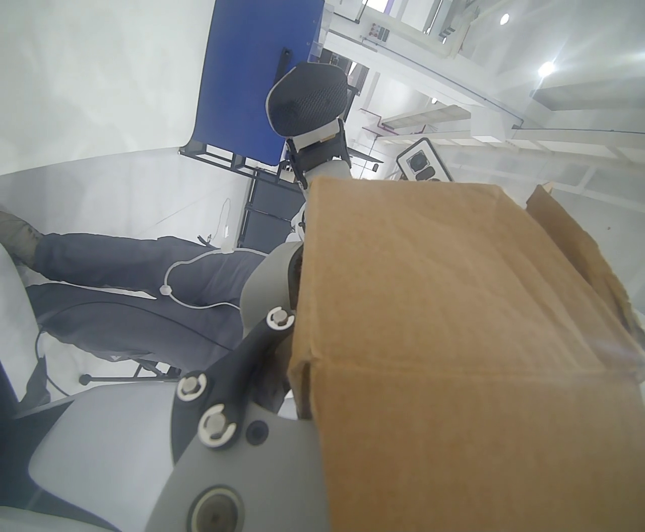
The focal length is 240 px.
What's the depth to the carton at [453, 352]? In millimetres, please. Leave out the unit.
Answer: 60
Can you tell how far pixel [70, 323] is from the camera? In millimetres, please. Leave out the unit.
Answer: 652
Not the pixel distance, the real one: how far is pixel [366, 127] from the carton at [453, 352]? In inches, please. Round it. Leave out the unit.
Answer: 322
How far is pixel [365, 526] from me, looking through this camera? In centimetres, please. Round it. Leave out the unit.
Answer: 4
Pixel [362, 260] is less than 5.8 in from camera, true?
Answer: Yes.
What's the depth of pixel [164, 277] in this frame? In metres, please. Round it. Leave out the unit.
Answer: 0.77
